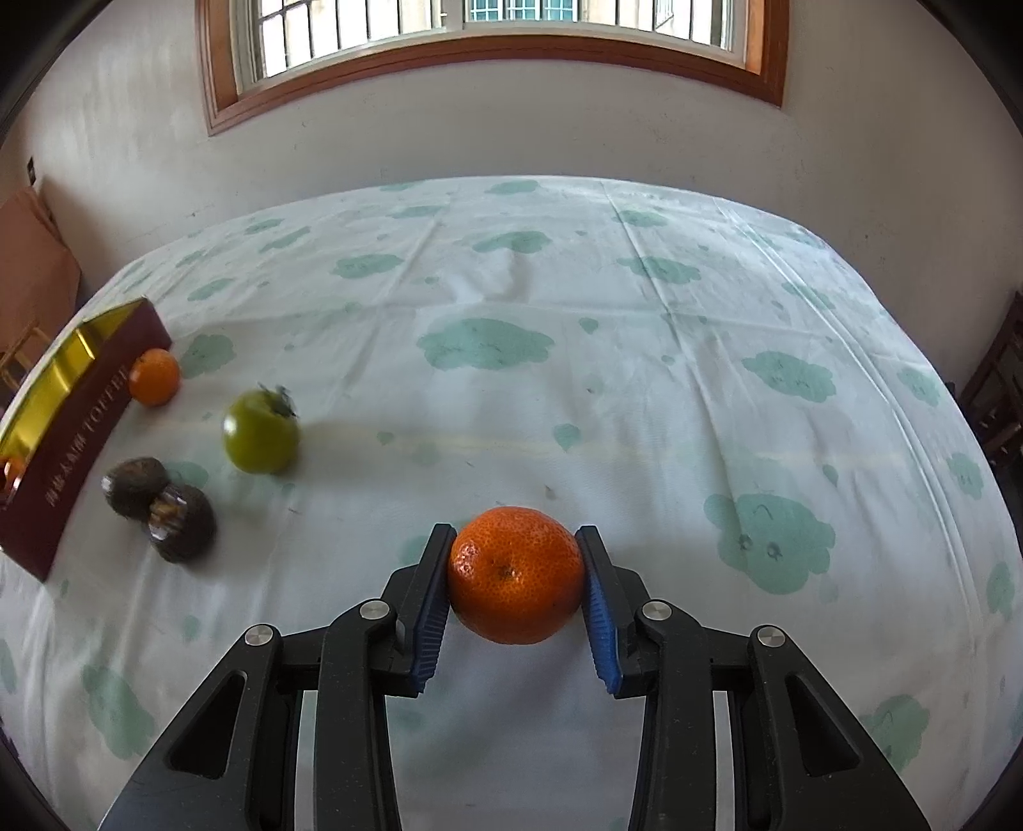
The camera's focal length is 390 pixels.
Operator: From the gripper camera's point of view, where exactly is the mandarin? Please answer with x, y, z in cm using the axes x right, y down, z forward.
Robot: 0.1, 3.5, 9.2
